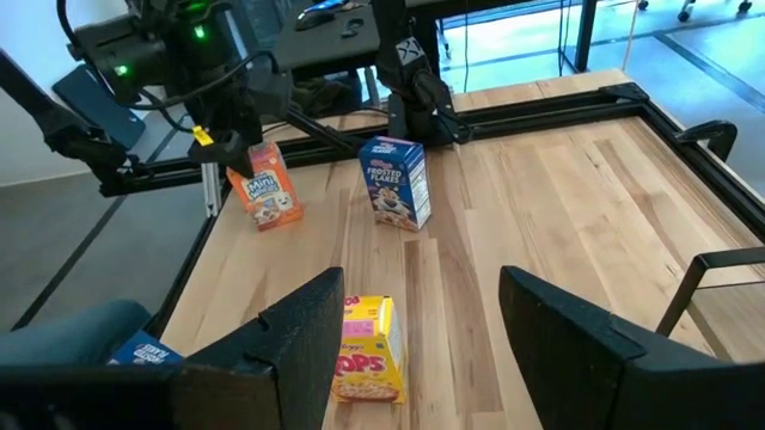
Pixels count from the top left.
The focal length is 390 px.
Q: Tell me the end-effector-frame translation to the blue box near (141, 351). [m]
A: About 0.222 metres to the left, 0.167 metres down and 0.168 metres forward.
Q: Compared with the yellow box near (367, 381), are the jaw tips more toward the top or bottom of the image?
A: The jaw tips are nearer the top of the image than the yellow box near (367, 381).
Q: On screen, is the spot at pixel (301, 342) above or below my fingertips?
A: The spot at pixel (301, 342) appears below the fingertips in the picture.
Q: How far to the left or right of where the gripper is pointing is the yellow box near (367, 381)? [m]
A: Maybe 0.032 metres to the left.
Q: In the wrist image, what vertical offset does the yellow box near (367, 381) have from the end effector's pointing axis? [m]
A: Approximately 0.210 metres down.
